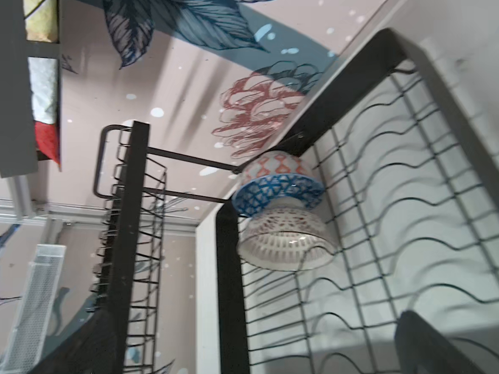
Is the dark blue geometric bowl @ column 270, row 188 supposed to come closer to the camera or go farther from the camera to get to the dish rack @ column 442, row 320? closer
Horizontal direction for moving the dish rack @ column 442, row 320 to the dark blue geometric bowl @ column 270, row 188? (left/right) left
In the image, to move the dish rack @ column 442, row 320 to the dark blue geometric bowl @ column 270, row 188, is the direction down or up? up
